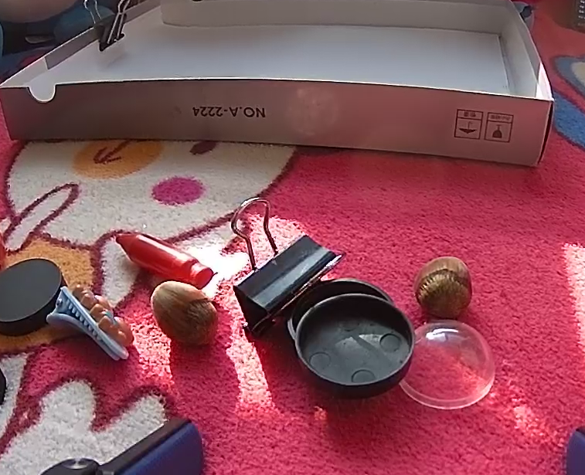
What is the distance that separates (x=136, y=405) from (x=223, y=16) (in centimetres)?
39.0

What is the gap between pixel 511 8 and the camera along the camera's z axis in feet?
1.304

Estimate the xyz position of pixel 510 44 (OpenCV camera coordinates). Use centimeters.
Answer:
(14.9, -14.0, 37.1)

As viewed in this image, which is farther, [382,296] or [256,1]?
[256,1]

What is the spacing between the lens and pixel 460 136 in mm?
255

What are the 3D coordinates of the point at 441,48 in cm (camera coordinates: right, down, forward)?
(10.4, -13.9, 39.3)

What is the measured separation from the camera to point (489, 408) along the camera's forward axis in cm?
15.3

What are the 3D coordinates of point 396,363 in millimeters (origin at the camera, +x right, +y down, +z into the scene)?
(28, 35, 155)

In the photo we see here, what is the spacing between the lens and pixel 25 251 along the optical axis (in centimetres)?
22.6

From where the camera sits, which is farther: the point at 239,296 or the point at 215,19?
the point at 215,19

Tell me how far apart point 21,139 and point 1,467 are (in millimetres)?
230

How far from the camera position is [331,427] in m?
0.154

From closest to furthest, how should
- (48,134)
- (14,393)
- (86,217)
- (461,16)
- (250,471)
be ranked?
(250,471) → (14,393) → (86,217) → (48,134) → (461,16)

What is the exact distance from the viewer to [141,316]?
192mm

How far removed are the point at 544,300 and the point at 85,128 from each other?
0.249 meters

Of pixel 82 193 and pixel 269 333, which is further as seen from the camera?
pixel 82 193

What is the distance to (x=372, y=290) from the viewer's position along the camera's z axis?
176mm

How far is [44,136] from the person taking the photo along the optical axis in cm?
31.3

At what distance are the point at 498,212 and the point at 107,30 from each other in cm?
31.9

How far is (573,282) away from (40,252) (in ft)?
0.692

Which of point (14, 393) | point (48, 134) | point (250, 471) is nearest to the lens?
point (250, 471)

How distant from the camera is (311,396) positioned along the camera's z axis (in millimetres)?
164
